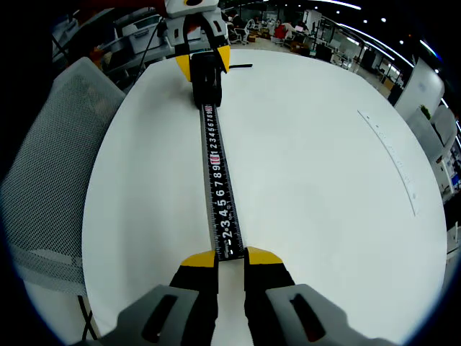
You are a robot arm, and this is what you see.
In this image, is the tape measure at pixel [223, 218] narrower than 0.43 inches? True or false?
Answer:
false
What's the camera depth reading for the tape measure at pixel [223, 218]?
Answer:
The camera is 5.2 inches from the tape measure at pixel [223, 218].
